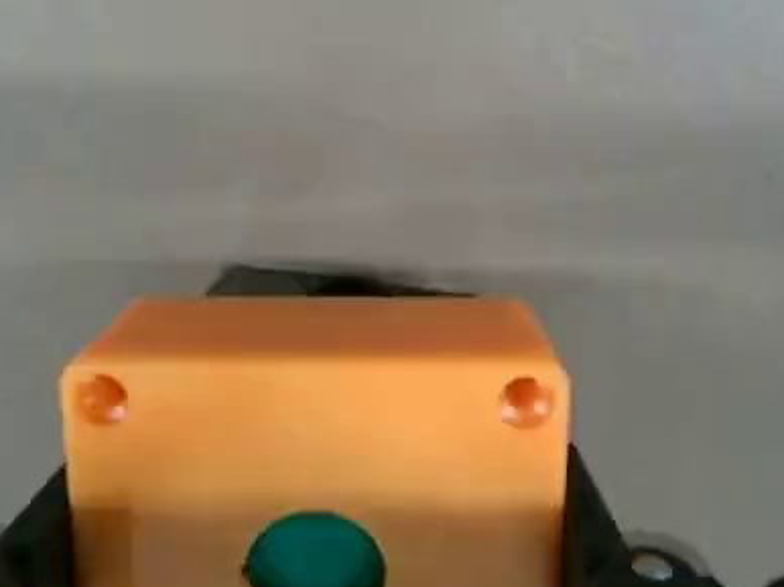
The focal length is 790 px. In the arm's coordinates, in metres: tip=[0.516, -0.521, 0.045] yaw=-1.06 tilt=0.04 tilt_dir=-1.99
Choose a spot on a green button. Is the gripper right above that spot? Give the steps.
Green button: pixel (313, 561)
Spot straight below the gripper: (333, 461)
Gap right in the picture ≈ -0.001 m
Gap up in the picture ≈ 0.002 m
Picture right, in the arm's axes = (cos(yaw), sin(yaw)) = (cos(-1.06), sin(-1.06)) = (0.489, -0.872)
Picture up, in the arm's axes = (-sin(yaw), cos(yaw)) = (0.872, 0.489)
Move = gap right × picture right + gap up × picture up = -0.001 × (0.489, -0.872) + 0.002 × (0.872, 0.489) = (0.001, 0.002) m
Target = tip + move = (0.516, -0.521) + (0.001, 0.002) = (0.517, -0.519) m
Distance to move = √(0.001² + 0.002²) = 0.002 m
Lined up (within 0.02 m)? 0.002 < 0.02, so yes
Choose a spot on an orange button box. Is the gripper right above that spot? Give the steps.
Orange button box: pixel (313, 439)
Spot straight below the gripper: (333, 461)
Gap right in the picture ≈ 0.000 m
Gap up in the picture ≈ 0.022 m
Picture right, in the arm's axes = (cos(yaw), sin(yaw)) = (cos(-1.06), sin(-1.06)) = (0.489, -0.872)
Picture up, in the arm's axes = (-sin(yaw), cos(yaw)) = (0.872, 0.489)
Move = gap right × picture right + gap up × picture up = 0.000 × (0.489, -0.872) + 0.022 × (0.872, 0.489) = (0.019, 0.011) m
Target = tip + move = (0.516, -0.521) + (0.019, 0.011) = (0.535, -0.510) m
Distance to move = √(0.019² + 0.011²) = 0.022 m
Lined up (within 0.02 m)? 0.022 ≥ 0.02, so no
